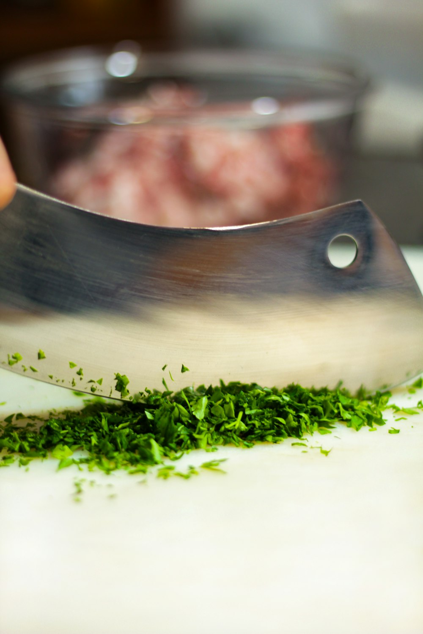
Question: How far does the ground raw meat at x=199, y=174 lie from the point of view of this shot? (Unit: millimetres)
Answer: 588 mm.

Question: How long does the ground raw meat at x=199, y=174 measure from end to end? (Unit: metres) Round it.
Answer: 0.17 m.

